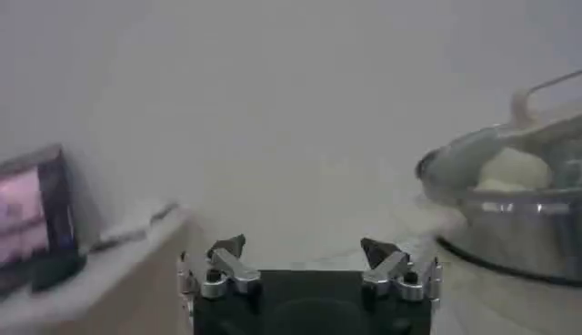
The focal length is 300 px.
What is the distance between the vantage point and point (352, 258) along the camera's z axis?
25.69 inches

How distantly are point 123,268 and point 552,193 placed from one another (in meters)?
0.51

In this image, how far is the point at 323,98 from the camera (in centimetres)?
63.5

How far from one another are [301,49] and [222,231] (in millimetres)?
444

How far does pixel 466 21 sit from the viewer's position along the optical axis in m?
0.56

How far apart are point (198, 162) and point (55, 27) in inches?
17.19

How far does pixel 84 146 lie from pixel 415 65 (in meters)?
0.76

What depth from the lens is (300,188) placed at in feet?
2.20

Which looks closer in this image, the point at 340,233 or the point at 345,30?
the point at 345,30

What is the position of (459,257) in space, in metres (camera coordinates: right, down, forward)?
(0.165, 0.086, 0.289)

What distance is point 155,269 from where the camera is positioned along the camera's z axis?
0.74 m

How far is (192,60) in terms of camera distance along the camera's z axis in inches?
25.65

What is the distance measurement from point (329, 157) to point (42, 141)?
686mm

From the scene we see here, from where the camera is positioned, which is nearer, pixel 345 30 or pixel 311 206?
pixel 345 30

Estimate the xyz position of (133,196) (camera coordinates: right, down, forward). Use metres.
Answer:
(-0.373, 0.067, 0.714)

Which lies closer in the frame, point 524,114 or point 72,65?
point 524,114

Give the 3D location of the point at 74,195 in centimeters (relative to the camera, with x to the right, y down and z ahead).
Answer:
(-52.4, 6.6, 72.5)

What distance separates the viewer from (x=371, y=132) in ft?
2.08

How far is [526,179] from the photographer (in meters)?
0.34

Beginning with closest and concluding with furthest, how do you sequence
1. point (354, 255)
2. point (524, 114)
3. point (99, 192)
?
point (524, 114), point (354, 255), point (99, 192)

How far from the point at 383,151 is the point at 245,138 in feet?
0.99

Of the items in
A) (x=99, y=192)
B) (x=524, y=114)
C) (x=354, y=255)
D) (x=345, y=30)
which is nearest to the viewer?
(x=524, y=114)

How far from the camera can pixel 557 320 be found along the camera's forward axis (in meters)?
0.23
